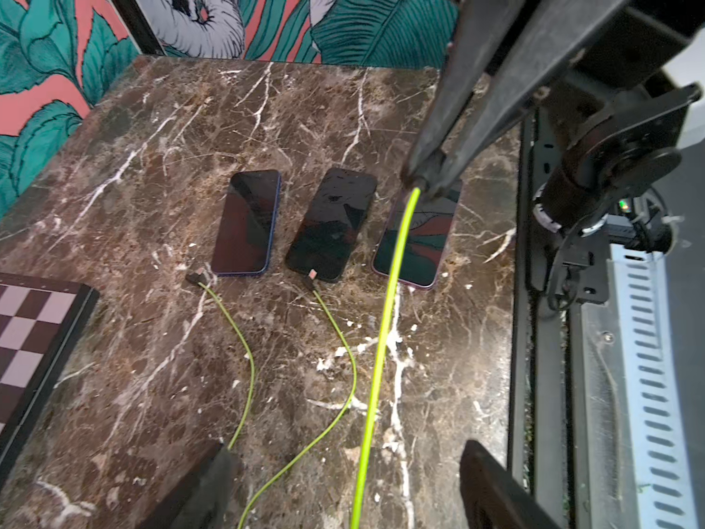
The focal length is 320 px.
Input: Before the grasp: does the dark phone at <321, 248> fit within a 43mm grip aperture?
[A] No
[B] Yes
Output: A
